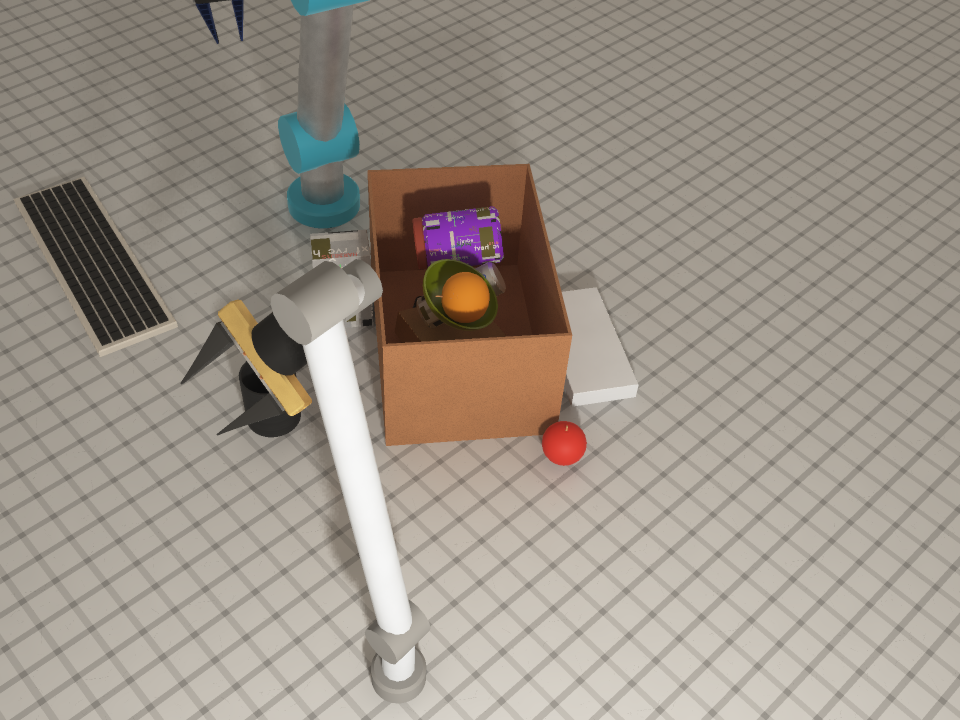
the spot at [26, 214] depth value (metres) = 1.88
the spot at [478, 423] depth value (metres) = 1.58
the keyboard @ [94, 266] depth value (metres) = 1.80
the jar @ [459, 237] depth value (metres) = 1.61
